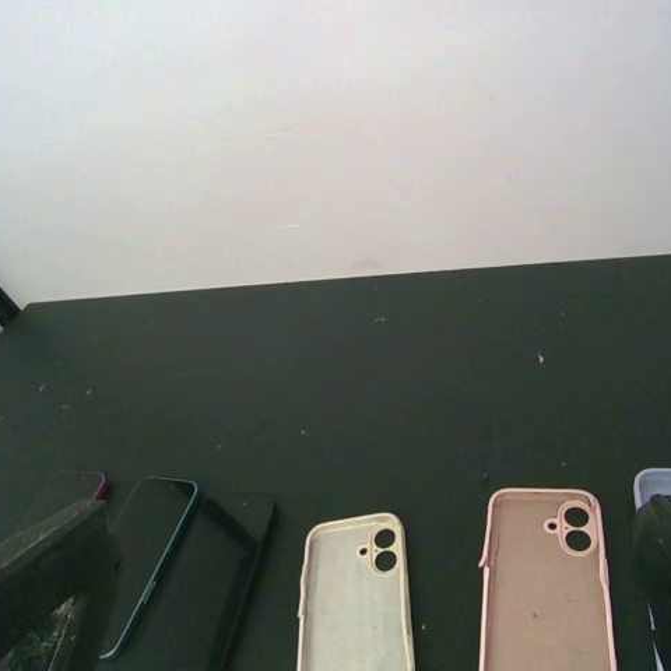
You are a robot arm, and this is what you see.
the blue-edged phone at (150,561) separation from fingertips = 16.4 in
